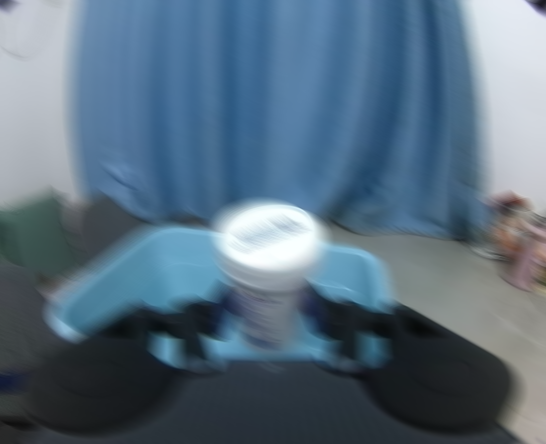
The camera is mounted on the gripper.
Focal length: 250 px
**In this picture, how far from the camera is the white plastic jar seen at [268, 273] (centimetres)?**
Approximately 9.1 cm.

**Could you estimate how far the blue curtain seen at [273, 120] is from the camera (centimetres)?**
It's roughly 67.5 cm from the lens.

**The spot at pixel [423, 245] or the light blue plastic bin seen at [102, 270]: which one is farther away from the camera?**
The spot at pixel [423, 245] is further.

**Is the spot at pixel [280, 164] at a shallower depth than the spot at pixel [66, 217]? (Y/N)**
Y.

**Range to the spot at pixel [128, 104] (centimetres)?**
Depth: 69.8 cm.

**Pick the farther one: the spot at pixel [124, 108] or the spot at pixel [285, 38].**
The spot at pixel [124, 108] is deeper.

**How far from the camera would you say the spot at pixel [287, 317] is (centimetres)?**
The camera is 11.4 cm from the spot at pixel [287, 317].

